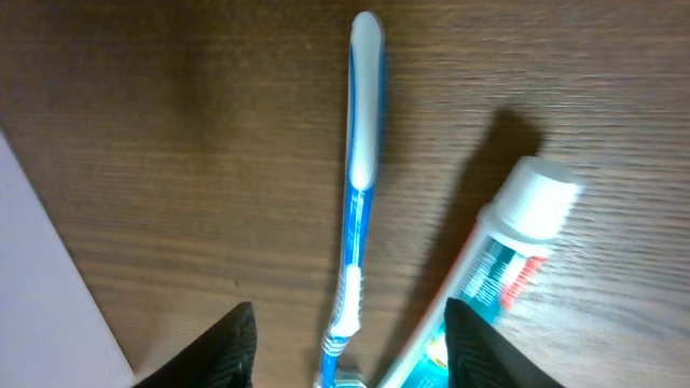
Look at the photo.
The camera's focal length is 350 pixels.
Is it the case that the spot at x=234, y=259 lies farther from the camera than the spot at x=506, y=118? Yes
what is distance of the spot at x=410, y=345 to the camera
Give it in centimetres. ~14.8cm
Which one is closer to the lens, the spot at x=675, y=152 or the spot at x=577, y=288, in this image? The spot at x=675, y=152
